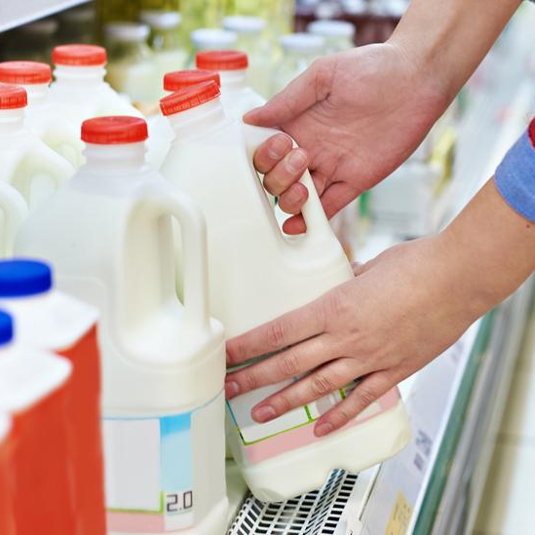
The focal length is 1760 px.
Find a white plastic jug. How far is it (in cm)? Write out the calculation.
Pixel: (267, 293)
Opposite edges: (200, 86), (325, 477)
Apparent span = √((325 − 200)² + (477 − 86)²) = 410 px
Real span ≈ 27.4 cm
Depth = focal length × real span ÷ apparent span = 1760 × 27.4 ÷ 410 = 117.6 cm
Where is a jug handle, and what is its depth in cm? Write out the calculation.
Pixel: (189, 250)
Opposite edges: (170, 189), (207, 328)
Apparent span = √((207 − 170)² + (328 − 189)²) = 144 px
Real span ≈ 8.6 cm
Depth = focal length × real span ÷ apparent span = 1760 × 8.6 ÷ 144 = 105.1 cm
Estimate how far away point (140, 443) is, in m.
1.062
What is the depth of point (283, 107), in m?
1.374
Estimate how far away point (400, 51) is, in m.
1.420
